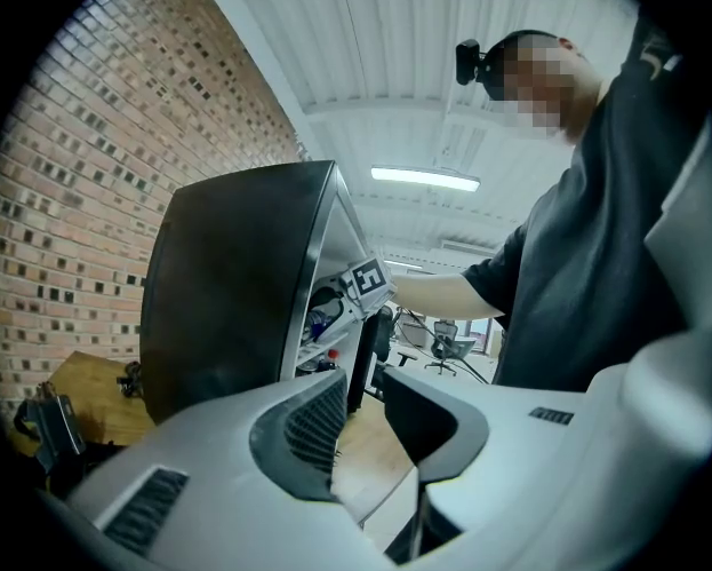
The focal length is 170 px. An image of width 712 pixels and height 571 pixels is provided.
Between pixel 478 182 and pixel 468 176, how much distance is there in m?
0.127

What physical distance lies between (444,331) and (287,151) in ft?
12.484

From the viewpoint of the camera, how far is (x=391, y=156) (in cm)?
194.8

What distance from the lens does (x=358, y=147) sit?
190.9cm

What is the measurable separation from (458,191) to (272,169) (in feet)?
9.759

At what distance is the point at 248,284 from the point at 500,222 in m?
3.762

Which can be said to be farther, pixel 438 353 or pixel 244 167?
pixel 438 353

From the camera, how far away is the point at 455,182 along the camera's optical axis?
1.565m

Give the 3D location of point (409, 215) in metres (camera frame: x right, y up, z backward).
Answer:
(1.087, 1.415, -3.262)

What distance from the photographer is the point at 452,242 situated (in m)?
3.617

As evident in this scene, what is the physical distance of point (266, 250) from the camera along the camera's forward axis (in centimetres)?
14.8

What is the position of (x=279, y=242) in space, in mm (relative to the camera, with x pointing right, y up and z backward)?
(-69, 39, -147)

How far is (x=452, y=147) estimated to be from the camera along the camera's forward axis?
1523 millimetres

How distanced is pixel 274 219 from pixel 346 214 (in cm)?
9.9

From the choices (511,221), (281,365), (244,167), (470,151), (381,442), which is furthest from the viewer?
(511,221)

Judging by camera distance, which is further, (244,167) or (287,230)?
(244,167)

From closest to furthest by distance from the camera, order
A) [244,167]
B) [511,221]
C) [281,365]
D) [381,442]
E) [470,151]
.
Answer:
[281,365], [381,442], [244,167], [470,151], [511,221]

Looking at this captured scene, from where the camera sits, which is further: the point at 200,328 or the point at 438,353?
the point at 438,353

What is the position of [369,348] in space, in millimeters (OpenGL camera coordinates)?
(45, -207, -547)

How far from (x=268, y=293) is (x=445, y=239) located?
4.456m

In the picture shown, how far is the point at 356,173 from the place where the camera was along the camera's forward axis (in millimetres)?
2460

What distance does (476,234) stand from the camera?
10.484 ft

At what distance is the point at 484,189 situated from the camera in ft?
6.508
